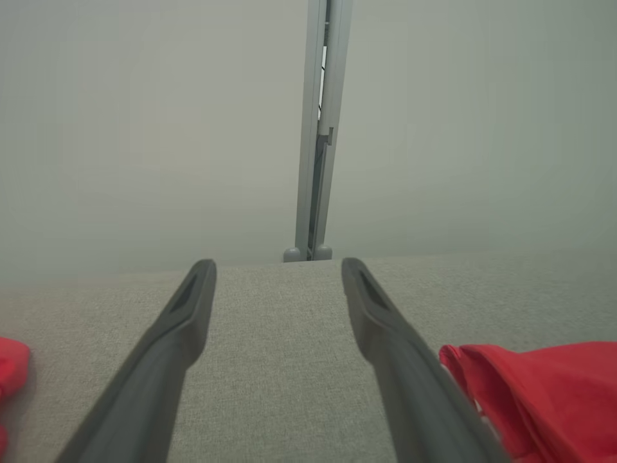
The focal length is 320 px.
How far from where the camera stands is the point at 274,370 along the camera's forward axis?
250 millimetres

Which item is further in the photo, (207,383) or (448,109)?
(448,109)

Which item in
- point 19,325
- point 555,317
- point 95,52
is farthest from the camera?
point 95,52

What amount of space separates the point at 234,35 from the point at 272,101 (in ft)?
0.40

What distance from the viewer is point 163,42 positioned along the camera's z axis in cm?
50.9

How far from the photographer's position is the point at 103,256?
645mm

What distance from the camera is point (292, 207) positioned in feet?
2.25

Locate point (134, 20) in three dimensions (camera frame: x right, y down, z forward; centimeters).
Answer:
(-27.8, -33.8, 48.8)

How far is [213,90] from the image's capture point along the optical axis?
55.6 cm

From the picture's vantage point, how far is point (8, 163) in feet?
1.74

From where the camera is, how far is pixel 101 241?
2.067 feet

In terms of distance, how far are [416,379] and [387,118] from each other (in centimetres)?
65.2

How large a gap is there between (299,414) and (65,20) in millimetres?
647

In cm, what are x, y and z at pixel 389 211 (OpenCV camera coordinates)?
(18.4, -4.5, 74.7)

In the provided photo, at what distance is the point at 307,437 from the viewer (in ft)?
0.67

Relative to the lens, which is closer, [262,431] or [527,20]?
[262,431]

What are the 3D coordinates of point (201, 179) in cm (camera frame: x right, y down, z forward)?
(-21.4, -10.3, 61.9)

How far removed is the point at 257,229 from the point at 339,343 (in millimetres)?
445

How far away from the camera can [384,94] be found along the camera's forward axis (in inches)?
24.74

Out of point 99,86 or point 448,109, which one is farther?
point 448,109

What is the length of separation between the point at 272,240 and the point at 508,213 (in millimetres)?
576

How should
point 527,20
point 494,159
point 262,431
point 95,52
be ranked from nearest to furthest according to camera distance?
point 262,431 → point 95,52 → point 527,20 → point 494,159

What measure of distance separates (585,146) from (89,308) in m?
1.00
